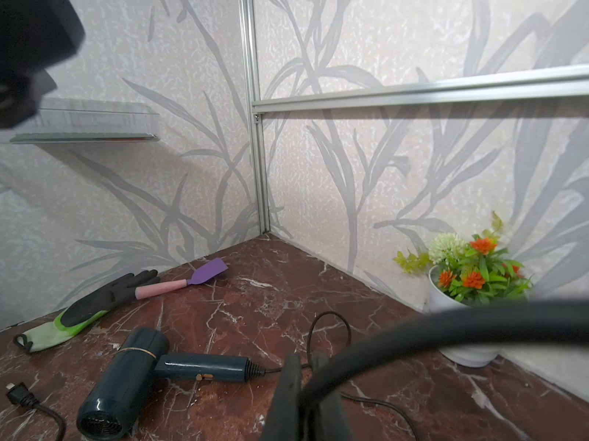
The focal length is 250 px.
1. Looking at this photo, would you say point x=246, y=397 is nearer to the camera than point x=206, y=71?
Yes
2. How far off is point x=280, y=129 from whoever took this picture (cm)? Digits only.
75.2
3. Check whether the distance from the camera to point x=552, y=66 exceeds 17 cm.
Yes
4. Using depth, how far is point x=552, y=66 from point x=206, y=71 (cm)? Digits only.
72.9
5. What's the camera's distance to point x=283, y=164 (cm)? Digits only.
78.0
